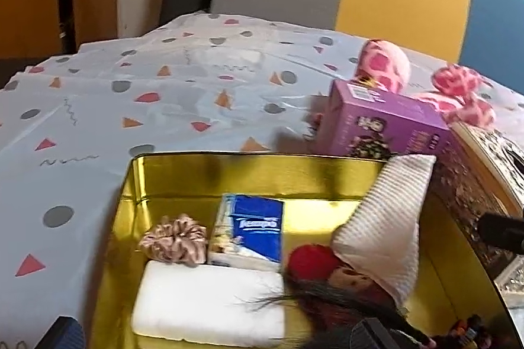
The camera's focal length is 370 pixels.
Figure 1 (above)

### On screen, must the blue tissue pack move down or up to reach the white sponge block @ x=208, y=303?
Down.

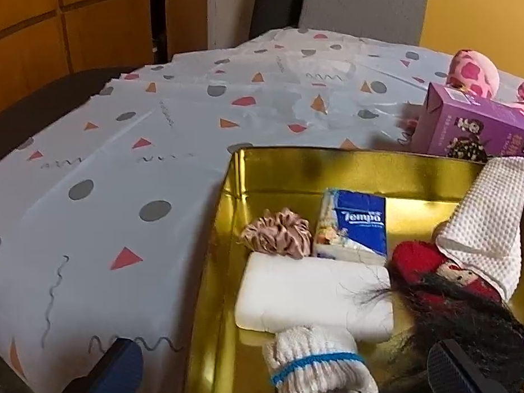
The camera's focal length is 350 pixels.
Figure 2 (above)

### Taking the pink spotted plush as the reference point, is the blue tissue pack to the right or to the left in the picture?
Left.

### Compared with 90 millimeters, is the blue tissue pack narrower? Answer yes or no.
Yes.

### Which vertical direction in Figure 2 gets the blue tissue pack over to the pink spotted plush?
Up.

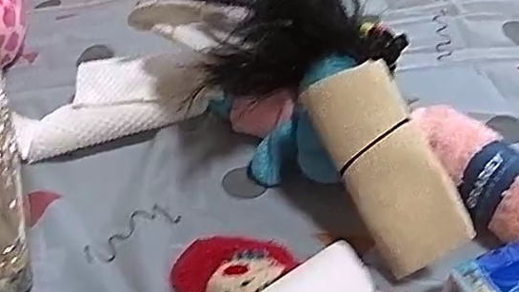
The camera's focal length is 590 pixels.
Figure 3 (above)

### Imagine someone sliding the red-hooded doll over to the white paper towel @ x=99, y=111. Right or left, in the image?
Left.

